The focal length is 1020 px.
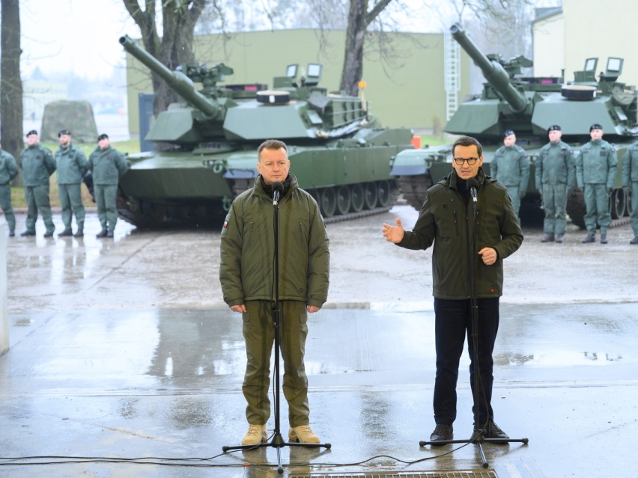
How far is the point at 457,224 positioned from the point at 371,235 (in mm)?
11598

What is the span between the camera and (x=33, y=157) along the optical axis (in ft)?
57.2

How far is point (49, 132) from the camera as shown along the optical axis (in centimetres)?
4487

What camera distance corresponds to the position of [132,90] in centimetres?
4738

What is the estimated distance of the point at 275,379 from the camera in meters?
5.36

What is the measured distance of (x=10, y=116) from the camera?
26621 millimetres

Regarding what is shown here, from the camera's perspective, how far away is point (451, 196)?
5.63 m

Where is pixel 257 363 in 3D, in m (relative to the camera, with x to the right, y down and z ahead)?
(-0.34, 0.68, 5.60)

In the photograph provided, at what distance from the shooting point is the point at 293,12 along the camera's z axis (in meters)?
51.7

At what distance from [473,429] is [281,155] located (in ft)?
6.17

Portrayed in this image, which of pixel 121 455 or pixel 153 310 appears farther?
pixel 153 310

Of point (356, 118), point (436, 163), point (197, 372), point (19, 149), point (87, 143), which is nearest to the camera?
point (197, 372)

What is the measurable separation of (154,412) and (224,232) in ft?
4.55

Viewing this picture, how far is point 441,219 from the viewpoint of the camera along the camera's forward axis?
18.4 ft

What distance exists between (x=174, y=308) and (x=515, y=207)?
25.6 ft

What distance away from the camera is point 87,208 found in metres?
23.4

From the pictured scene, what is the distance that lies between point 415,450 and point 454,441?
225mm

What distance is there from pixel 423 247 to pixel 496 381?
5.18 ft

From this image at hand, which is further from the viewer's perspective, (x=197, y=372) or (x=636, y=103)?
(x=636, y=103)

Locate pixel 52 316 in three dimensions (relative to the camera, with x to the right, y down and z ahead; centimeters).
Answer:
(-249, 73, 957)

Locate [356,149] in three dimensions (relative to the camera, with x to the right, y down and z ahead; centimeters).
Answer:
(74, -179, 2040)

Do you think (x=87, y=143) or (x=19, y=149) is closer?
(x=19, y=149)

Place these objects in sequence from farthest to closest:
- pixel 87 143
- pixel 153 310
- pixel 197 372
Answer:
pixel 87 143 → pixel 153 310 → pixel 197 372
